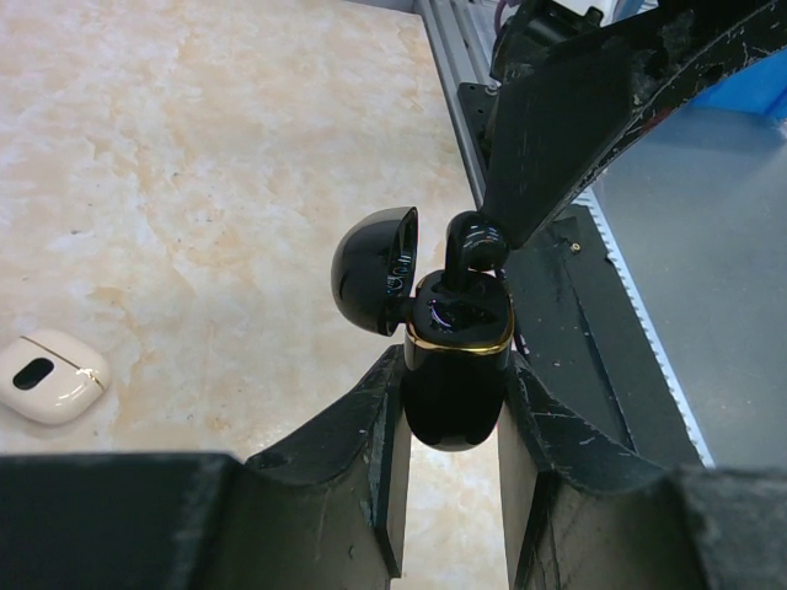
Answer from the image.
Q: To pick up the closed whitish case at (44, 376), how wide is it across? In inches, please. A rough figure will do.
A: I'd estimate 2 inches.
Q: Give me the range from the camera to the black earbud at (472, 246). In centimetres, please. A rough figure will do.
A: 14 centimetres, roughly.
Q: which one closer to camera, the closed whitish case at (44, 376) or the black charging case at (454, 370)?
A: That would be the black charging case.
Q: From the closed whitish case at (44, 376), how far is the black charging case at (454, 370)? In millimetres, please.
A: 276 millimetres
